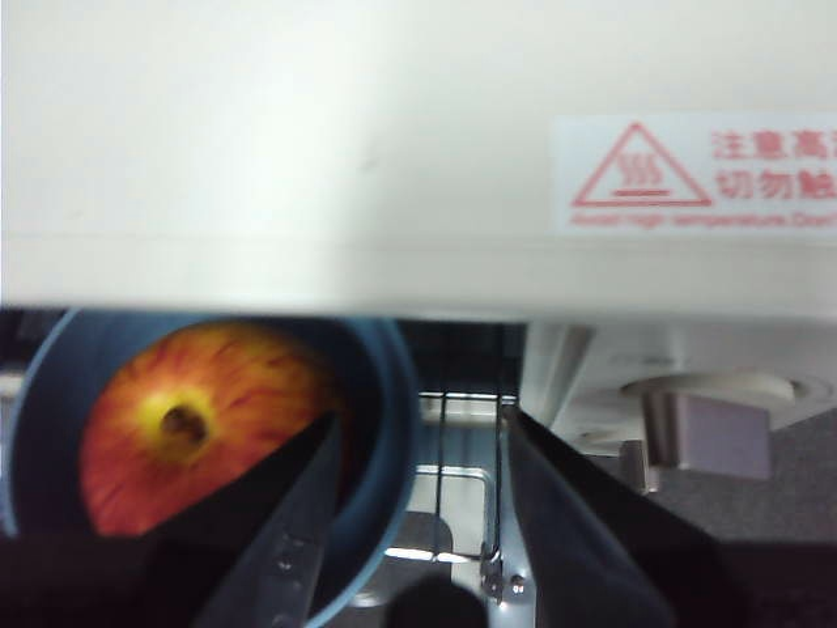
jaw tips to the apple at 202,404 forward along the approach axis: 2.2 cm
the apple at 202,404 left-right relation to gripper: left
